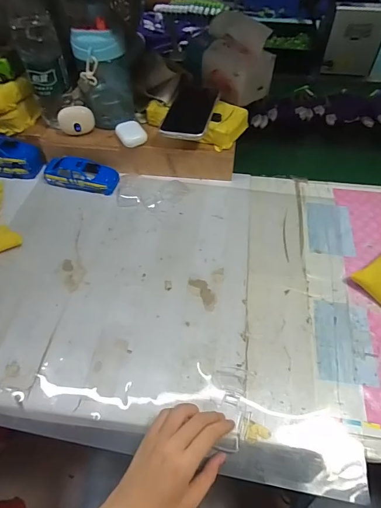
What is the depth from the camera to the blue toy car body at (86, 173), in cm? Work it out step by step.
Edges: (44, 168), (119, 181)
True span across the view ≈ 13.4 cm
Apparent span = sqrt((119 - 44)^2 + (181 - 168)^2) = 76 px
Focal length ≈ 330 px
Depth = focal length * true span / apparent span = 330 * 13.4 / 76 = 58.2 cm
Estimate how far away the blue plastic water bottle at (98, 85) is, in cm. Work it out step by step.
Edges: (94, 29), (112, 130)
True span across the view ≈ 17.4 cm
Apparent span = sqrt((112 - 94)^2 + (130 - 29)^2) = 103 px
Depth = focal length * true span / apparent span = 330 * 17.4 / 103 = 55.7 cm
